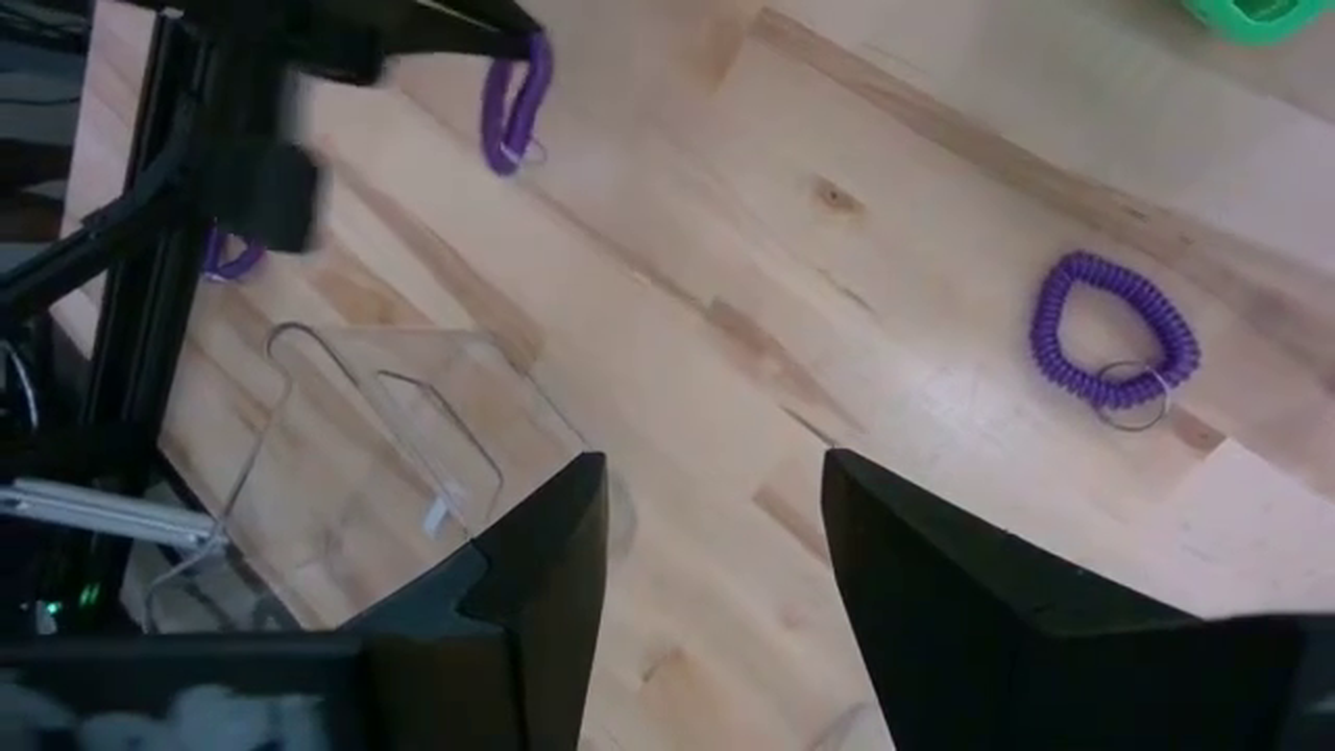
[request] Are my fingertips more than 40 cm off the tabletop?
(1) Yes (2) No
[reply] (2) No
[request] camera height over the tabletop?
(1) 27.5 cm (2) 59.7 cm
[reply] (1) 27.5 cm
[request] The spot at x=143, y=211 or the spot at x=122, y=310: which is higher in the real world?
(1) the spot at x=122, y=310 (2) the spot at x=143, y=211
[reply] (2) the spot at x=143, y=211
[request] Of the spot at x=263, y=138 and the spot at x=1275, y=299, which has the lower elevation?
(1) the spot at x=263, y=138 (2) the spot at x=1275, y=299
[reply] (2) the spot at x=1275, y=299
